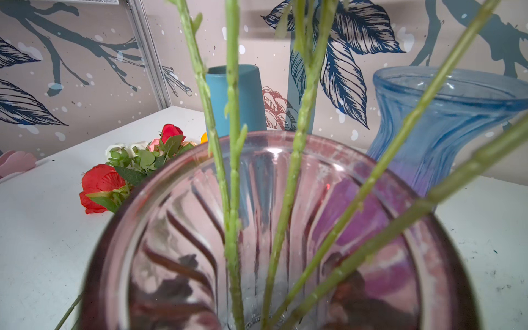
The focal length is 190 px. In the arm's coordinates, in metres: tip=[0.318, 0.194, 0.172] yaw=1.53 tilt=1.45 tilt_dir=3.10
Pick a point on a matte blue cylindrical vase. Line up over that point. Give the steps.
Matte blue cylindrical vase: pixel (250, 87)
Spot straight below the gripper: below the picture
Error right in the picture ≈ -0.011 m
Error up in the picture ≈ 0.168 m
Picture right, in the arm's axes = (cos(yaw), sin(yaw)) = (cos(1.53), sin(1.53)) = (0.041, 0.999)
Picture up, in the arm's axes = (-sin(yaw), cos(yaw)) = (-0.999, 0.041)
Move = error right × picture right + error up × picture up = -0.011 × (0.041, 0.999) + 0.168 × (-0.999, 0.041) = (-0.168, -0.004) m
Target = tip + move = (0.318, 0.194) + (-0.168, -0.004) = (0.150, 0.190) m
Distance to move = √((-0.168)² + (-0.004)²) = 0.168 m
Lined up to begin with (within 0.02 m)? 0.168 ≥ 0.02, so no
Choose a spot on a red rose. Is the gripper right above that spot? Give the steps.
Red rose: pixel (101, 179)
Spot straight below the gripper: below the picture
Error right in the picture ≈ -0.288 m
Error up in the picture ≈ 0.213 m
Picture right, in the arm's axes = (cos(yaw), sin(yaw)) = (cos(1.53), sin(1.53)) = (0.041, 0.999)
Picture up, in the arm's axes = (-sin(yaw), cos(yaw)) = (-0.999, 0.041)
Move = error right × picture right + error up × picture up = -0.288 × (0.041, 0.999) + 0.213 × (-0.999, 0.041) = (-0.225, -0.279) m
Target = tip + move = (0.318, 0.194) + (-0.225, -0.279) = (0.093, -0.085) m
Distance to move = √((-0.225)² + (-0.279)²) = 0.358 m
Lined up (within 0.02 m)? 0.358 ≥ 0.02, so no
